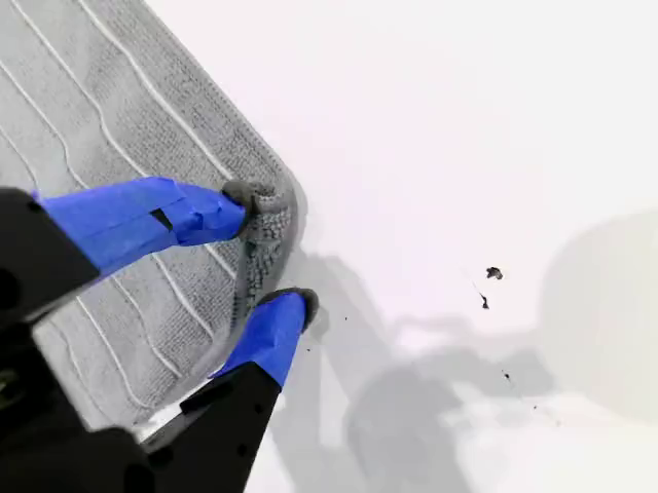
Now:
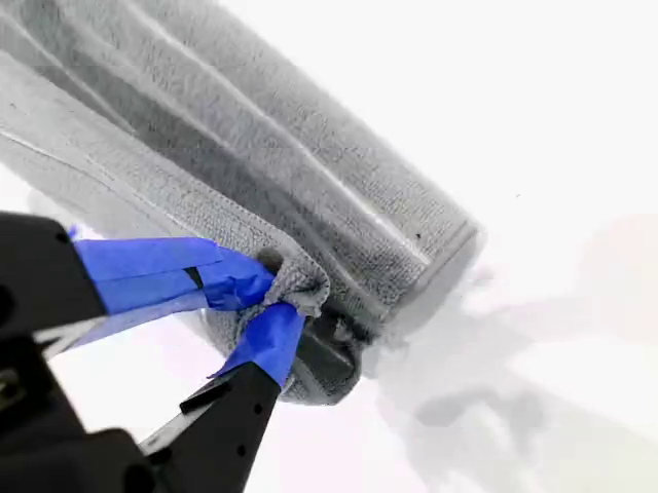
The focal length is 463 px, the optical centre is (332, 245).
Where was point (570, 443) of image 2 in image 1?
out of view
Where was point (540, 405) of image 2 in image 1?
out of view
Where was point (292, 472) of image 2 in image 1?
out of view
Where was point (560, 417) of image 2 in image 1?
out of view
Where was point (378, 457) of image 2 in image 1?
out of view
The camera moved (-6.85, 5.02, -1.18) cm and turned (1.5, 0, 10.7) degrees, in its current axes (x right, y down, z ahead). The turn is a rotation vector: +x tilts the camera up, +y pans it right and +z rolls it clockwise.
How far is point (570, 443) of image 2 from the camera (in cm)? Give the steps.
Same point in image 1: out of view, so can't triangulate
Estimated depth ≈ 18.8 cm
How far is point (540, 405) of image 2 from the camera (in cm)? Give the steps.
Same point in image 1: out of view, so can't triangulate
Estimated depth ≈ 18.9 cm
